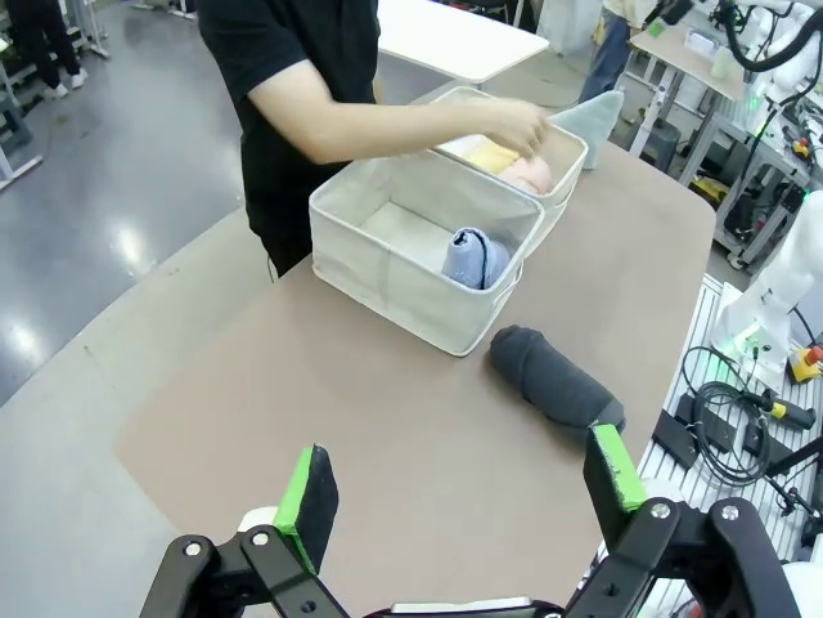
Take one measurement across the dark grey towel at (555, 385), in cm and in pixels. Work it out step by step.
Actual size ≈ 7.2 cm
Endpoints: (538, 407), (573, 365)
Apparent size = √((573 − 538)² + (407 − 365)²) = 55 px
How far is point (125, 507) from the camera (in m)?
1.198
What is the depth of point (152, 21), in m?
3.418
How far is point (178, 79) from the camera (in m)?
2.716
